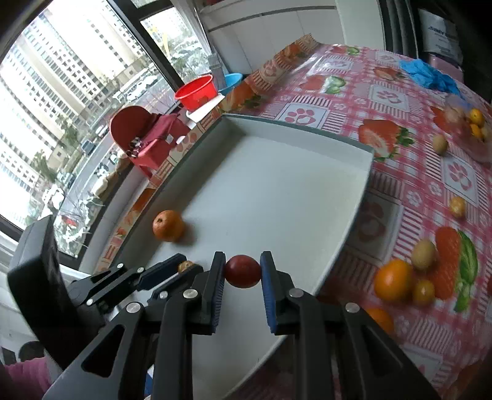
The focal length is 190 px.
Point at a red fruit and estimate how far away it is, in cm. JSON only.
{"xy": [243, 271], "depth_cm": 11.2}
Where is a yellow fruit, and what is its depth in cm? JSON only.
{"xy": [393, 279], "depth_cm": 9.7}
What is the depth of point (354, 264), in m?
0.14
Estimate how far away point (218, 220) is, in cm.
21.1
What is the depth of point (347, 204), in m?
0.16
